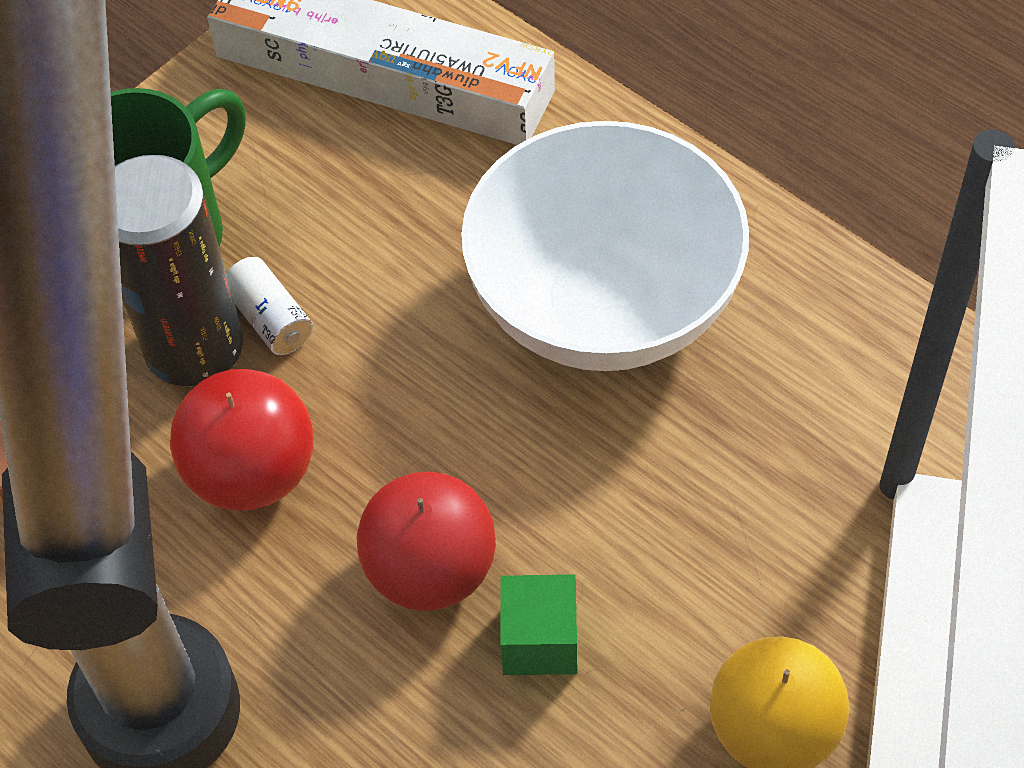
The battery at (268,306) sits 38.8 in from the camera.
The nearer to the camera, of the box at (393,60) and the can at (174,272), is the can.
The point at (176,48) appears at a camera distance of 91.5 in.
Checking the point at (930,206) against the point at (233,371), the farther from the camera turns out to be the point at (930,206).
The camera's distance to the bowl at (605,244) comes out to 40.3 in.
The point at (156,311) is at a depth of 36.5 in.
